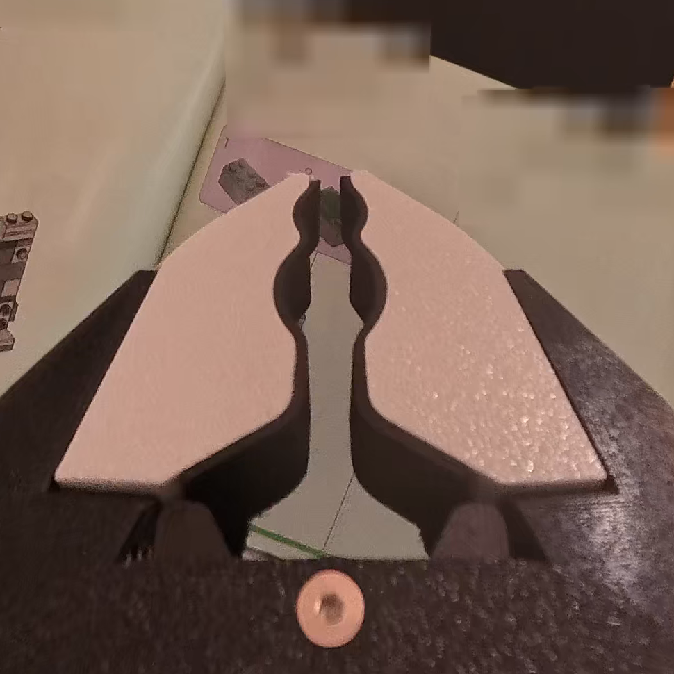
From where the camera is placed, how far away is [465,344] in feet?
0.273

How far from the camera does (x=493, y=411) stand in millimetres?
75

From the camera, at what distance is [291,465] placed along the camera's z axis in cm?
7.9

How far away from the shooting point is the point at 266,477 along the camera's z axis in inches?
3.02

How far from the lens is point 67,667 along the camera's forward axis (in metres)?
0.053

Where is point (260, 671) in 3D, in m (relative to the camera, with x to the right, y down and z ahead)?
(-0.006, 0.026, 0.053)

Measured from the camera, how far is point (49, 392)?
77 millimetres

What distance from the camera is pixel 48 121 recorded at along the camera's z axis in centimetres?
17.8

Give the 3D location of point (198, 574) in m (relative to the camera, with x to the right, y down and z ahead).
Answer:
(-0.013, 0.021, 0.058)

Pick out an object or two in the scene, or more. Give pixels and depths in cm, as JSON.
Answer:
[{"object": "instruction booklet", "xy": [10, 199], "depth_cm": 18.2}]

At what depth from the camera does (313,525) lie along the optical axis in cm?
21.0
